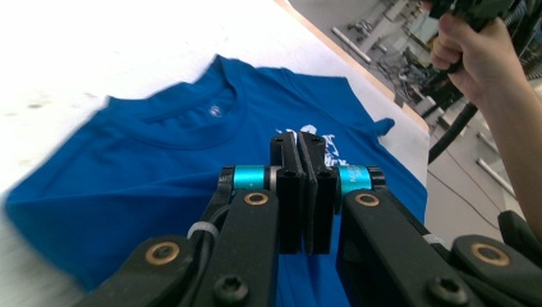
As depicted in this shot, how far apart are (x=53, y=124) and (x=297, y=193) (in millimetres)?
167

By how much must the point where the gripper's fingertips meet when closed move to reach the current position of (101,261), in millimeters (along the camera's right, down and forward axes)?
(-94, 52, 25)

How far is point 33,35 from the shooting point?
202 mm

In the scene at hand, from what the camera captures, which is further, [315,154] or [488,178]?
[488,178]

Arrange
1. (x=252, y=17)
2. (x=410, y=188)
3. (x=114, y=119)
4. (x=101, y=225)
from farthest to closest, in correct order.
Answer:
(x=252, y=17) → (x=410, y=188) → (x=114, y=119) → (x=101, y=225)

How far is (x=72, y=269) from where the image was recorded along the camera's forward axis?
0.431ft

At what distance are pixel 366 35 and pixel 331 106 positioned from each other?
2.903 m

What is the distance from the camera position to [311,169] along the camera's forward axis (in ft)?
0.306

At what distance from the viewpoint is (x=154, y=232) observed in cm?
15.8

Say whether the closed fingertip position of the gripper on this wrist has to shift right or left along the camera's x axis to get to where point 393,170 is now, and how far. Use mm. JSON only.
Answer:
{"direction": "right", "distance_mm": 137}

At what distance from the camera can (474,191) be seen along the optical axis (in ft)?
7.279

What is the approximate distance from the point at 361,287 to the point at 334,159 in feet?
0.735

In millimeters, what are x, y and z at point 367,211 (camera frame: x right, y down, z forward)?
(24, 15, 70)

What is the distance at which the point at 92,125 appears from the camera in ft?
0.567

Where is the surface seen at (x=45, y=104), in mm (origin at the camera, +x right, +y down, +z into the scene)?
(-144, -31, 175)

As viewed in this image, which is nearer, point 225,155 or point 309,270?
point 309,270

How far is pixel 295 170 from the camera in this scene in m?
0.092

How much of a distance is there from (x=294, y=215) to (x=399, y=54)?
333.3cm

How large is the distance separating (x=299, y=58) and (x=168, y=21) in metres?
0.185

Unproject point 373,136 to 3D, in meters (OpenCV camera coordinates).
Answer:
(0.127, -0.022, 0.343)

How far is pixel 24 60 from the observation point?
186mm

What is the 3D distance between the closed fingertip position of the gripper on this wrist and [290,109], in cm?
19.8

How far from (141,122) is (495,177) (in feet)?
10.652

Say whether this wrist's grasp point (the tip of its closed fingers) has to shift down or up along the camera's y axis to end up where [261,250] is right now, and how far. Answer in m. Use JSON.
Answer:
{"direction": "down", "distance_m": 0.018}

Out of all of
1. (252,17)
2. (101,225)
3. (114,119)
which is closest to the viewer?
(101,225)

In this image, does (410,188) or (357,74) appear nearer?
(410,188)

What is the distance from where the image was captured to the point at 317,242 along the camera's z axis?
0.092m
